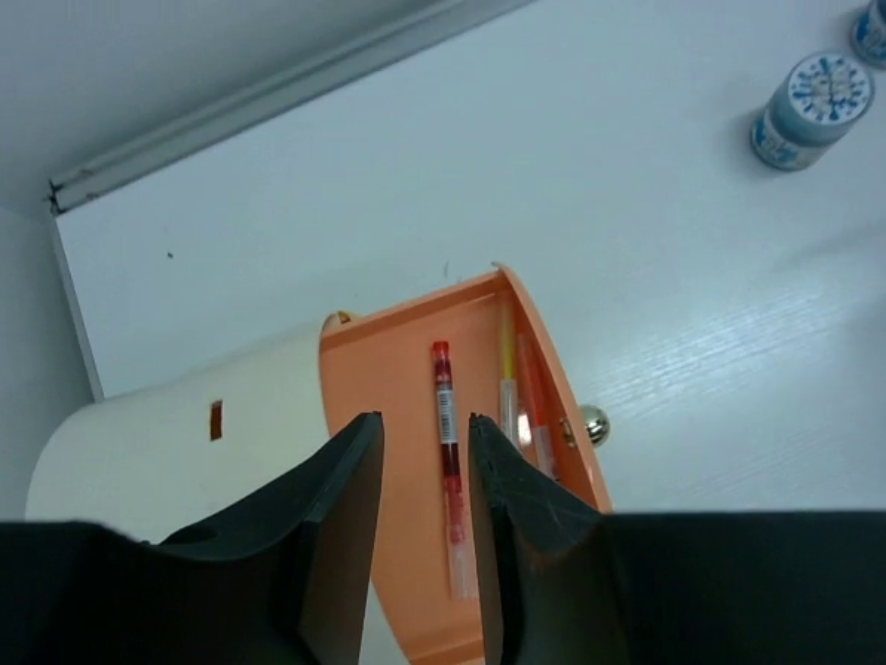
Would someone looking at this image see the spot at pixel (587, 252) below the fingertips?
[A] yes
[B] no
[B] no
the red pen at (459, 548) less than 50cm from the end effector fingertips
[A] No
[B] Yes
[B] Yes
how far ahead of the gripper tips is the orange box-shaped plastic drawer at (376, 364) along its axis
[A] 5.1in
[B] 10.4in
[A] 5.1in
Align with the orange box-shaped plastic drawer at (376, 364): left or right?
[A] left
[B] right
[A] left
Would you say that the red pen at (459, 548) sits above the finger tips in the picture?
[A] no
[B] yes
[A] no
